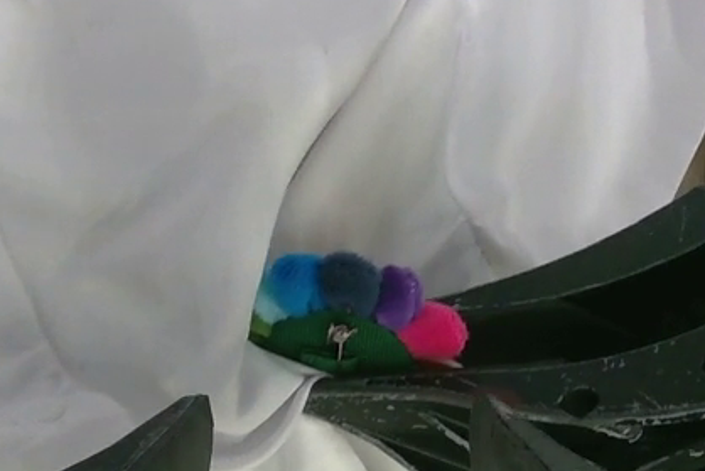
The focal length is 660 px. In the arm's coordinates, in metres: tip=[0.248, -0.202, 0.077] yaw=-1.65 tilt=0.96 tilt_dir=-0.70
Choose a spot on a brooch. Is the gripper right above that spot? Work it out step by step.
Brooch: pixel (351, 313)
Spot straight below the gripper: (230, 377)
Error right in the picture ≈ 0.024 m
Error up in the picture ≈ 0.019 m
Picture right, in the arm's axes = (cos(yaw), sin(yaw)) = (cos(-1.65), sin(-1.65)) = (-0.079, -0.997)
Picture up, in the arm's axes = (-sin(yaw), cos(yaw)) = (0.997, -0.079)
Move = error right × picture right + error up × picture up = 0.024 × (-0.079, -0.997) + 0.019 × (0.997, -0.079) = (0.017, -0.025) m
Goal = tip + move = (0.248, -0.202) + (0.017, -0.025) = (0.265, -0.227) m
Distance to move = √(0.017² + (-0.025)²) = 0.030 m
Lined up (within 0.02 m)? 0.030 ≥ 0.02, so no
